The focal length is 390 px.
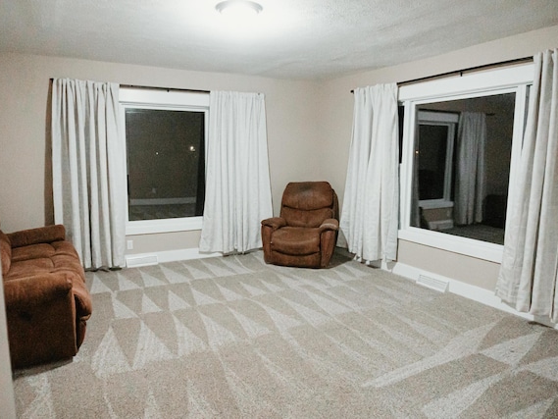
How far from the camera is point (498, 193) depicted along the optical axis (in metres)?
4.37

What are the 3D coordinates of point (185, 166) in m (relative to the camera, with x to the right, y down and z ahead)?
(-1.28, -0.59, 5.28)

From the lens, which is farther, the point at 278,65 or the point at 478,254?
the point at 278,65

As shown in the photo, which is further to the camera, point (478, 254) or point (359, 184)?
point (359, 184)

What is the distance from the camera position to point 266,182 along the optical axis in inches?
208

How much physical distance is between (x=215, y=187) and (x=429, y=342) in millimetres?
3097

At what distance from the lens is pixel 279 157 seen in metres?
5.52

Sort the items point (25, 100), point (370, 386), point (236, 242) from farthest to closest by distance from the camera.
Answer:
point (236, 242)
point (25, 100)
point (370, 386)

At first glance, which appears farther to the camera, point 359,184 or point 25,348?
point 359,184

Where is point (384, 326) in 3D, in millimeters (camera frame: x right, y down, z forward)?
(849, 938, 3146)

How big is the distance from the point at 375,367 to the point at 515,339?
1.23 meters

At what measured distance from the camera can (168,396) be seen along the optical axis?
7.10ft

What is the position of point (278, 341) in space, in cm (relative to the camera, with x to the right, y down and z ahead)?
(-1, 97, 284)

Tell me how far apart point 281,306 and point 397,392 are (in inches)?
55.8

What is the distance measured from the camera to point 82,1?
8.21ft

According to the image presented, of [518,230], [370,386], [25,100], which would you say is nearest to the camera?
[370,386]

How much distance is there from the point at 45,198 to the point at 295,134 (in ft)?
10.8

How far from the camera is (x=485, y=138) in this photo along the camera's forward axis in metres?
4.21

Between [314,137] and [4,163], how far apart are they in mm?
3871

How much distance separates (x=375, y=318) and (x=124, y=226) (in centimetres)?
297

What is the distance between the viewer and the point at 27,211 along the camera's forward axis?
4.11m

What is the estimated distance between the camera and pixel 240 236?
5154 mm

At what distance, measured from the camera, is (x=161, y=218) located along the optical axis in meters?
4.97
